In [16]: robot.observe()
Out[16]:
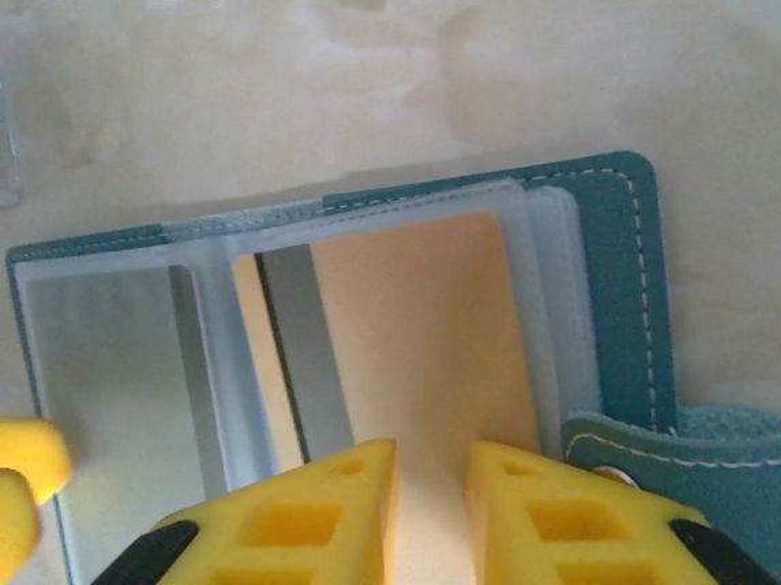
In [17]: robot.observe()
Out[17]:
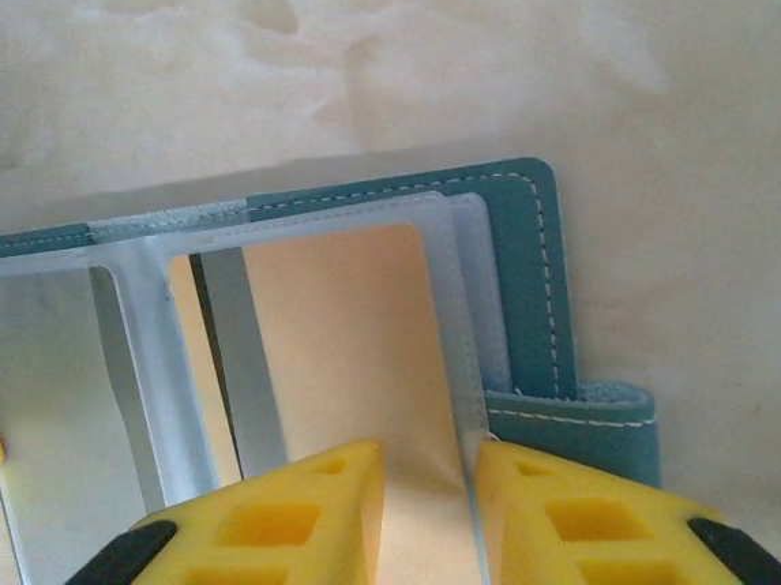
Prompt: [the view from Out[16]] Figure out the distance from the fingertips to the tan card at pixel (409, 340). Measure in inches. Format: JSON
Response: {"estimate_in": 0.9}

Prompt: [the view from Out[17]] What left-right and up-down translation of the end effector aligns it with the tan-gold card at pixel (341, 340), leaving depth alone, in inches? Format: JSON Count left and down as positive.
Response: {"left_in": 0.7, "down_in": -0.7}

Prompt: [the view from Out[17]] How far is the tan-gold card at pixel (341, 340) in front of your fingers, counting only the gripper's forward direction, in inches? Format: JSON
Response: {"estimate_in": 0.5}

